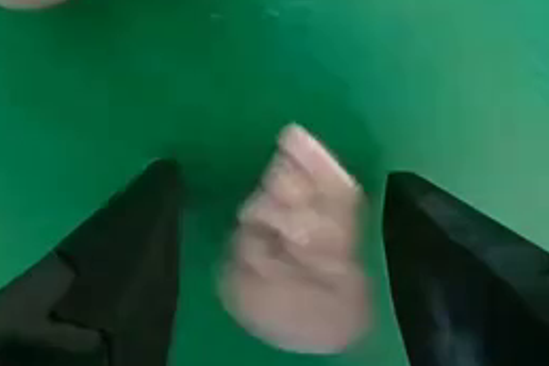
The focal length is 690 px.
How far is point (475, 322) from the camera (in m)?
0.072
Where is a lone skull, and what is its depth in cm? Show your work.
Pixel: (279, 192)
Opposite edges: (295, 124), (295, 352)
Size in pixels = 352 − 124 = 228 px
Real size ≈ 3.6 cm
Distance = focal length × real size ÷ size in pixels = 690 × 3.6 ÷ 228 = 10.9 cm
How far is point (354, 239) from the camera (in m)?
0.107
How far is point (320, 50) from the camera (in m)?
0.107
